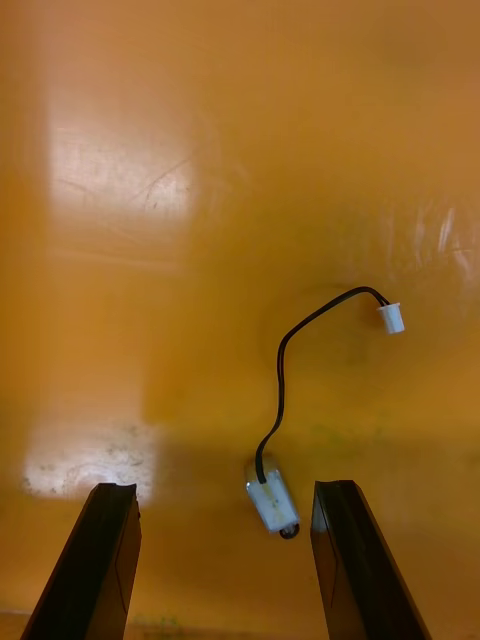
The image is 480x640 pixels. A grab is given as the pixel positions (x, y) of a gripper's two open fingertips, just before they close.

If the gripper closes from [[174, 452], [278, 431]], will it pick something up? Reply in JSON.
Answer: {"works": false, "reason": "slips"}

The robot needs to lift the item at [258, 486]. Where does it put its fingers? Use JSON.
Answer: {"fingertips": [[219, 502], [316, 462]]}

